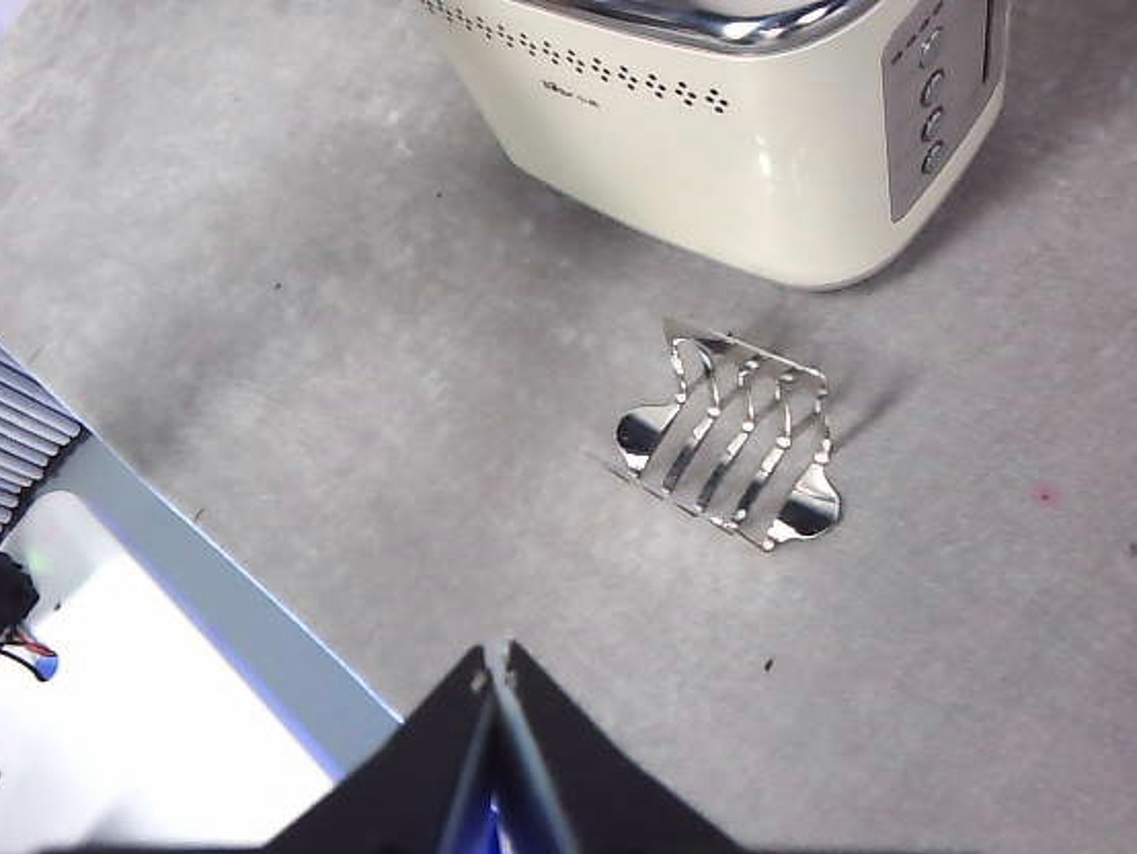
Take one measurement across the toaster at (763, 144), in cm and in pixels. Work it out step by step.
Physical size ~ 22.9 cm
Edge pixels: (501, 144), (979, 144)
Apparent size = 979 - 501 = 478 px
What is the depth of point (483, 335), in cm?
52.1
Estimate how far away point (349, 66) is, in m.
0.64
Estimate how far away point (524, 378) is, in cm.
50.1
